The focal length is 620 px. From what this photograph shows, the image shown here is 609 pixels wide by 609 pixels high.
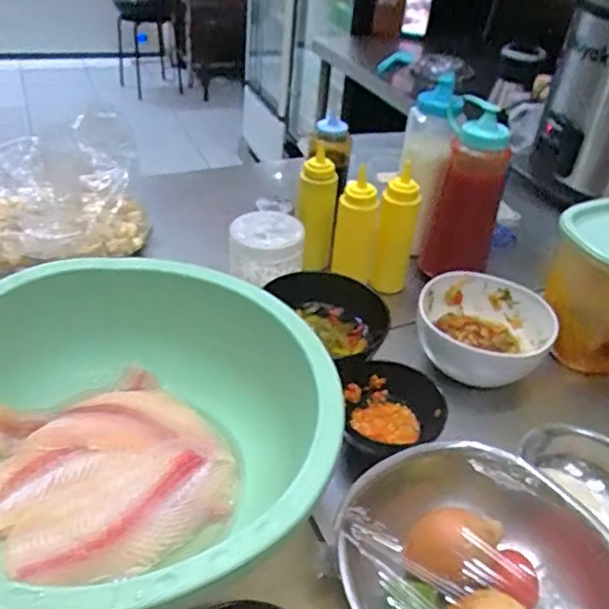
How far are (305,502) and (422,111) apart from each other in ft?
1.870

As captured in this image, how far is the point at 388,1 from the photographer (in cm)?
178.3

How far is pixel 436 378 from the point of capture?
73.9cm

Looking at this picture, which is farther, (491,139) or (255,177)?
(255,177)

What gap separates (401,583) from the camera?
463 millimetres

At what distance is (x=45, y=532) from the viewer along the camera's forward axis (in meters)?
0.486

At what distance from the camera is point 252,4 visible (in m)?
2.483

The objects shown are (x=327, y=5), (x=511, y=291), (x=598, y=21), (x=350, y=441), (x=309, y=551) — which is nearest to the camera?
(x=309, y=551)

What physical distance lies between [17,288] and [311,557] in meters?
0.352

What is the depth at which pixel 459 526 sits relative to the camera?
1.640ft

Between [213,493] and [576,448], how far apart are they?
0.341 m

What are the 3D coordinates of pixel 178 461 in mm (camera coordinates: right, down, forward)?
(-110, 138, 544)

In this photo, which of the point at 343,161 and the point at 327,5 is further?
the point at 327,5

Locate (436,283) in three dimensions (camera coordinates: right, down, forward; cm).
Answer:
(15.5, -2.5, 72.9)

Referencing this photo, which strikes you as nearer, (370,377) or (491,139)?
(370,377)

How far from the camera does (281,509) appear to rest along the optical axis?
0.415 metres

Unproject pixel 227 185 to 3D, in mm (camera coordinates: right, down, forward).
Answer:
(-122, -189, 986)

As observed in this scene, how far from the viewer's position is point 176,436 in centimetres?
56.0

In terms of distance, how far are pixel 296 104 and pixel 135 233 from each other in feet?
5.516

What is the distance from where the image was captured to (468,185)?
0.774 metres

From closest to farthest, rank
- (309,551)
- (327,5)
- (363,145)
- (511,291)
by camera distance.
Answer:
(309,551)
(511,291)
(363,145)
(327,5)

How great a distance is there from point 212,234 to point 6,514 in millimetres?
570

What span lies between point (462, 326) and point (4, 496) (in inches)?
20.04
